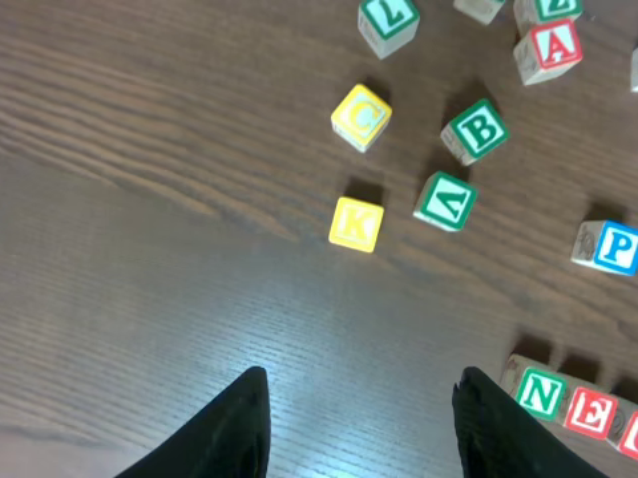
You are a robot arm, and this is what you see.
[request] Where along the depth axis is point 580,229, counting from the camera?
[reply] 0.296 metres
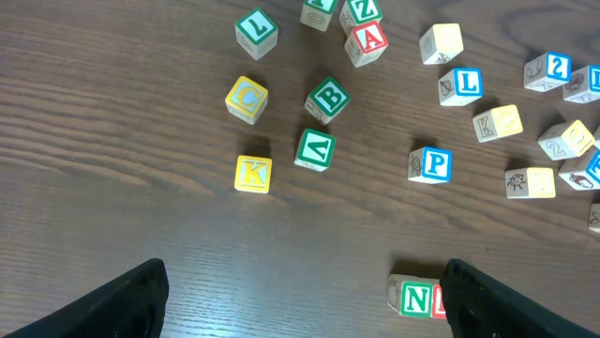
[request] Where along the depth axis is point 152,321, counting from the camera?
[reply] 0.086 metres
